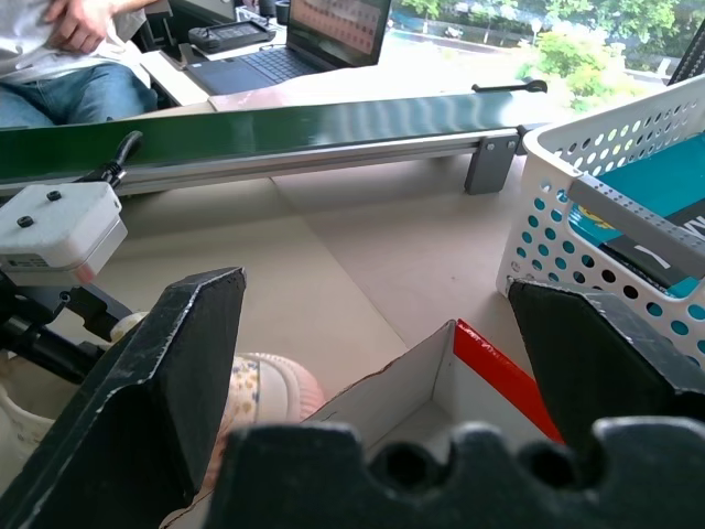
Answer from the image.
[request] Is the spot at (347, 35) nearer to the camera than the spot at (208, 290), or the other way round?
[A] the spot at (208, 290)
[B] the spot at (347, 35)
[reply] A
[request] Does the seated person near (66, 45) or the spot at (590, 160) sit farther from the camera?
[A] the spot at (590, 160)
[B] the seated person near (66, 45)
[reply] B
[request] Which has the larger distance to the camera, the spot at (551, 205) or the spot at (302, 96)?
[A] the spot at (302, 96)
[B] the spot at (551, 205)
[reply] A
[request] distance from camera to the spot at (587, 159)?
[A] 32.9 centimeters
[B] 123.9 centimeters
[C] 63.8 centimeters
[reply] A
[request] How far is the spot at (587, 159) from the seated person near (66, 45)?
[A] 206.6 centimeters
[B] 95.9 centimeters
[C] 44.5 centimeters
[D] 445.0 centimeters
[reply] B
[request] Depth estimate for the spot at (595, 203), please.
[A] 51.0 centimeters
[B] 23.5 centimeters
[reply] B
